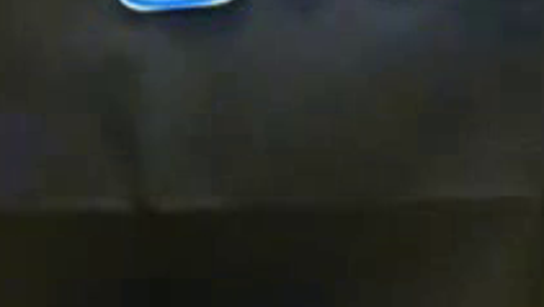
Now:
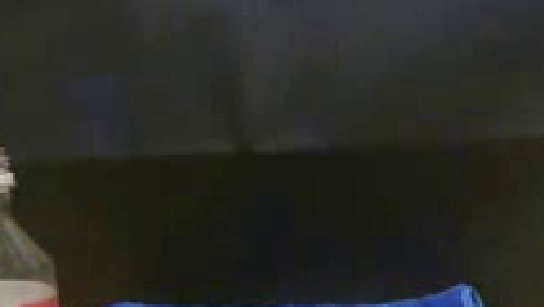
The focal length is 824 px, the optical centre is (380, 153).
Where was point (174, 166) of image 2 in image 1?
[68, 222]
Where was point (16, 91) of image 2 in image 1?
out of view
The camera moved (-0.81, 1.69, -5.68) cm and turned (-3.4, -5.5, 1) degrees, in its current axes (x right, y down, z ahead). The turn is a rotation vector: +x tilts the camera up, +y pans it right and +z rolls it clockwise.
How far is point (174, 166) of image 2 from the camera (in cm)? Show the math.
Match in image 1: (68, 222)
Lens distortion: too large to triangulate
Depth by eye ≈ 73.5 cm
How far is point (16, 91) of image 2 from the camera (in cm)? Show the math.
Match in image 1: out of view, so can't triangulate
Depth by eye ≈ 75.0 cm
